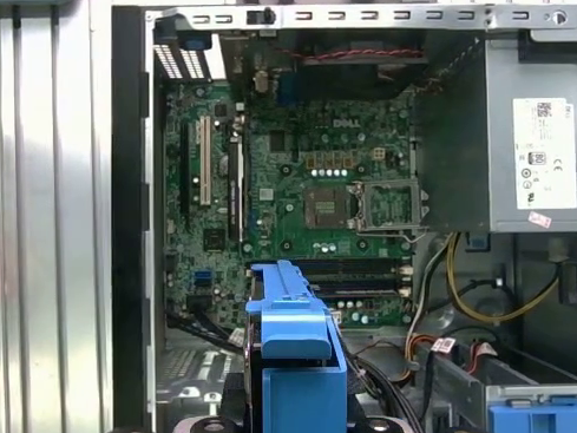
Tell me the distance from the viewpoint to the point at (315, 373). 0.117 m
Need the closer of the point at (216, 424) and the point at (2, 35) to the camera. the point at (216, 424)
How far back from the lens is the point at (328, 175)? 0.462 m
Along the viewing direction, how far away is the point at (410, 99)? 0.477 m
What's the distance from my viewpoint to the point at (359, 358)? 0.424 m
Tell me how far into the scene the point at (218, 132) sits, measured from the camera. 0.459 m
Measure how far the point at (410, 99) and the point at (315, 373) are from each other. 0.409 m
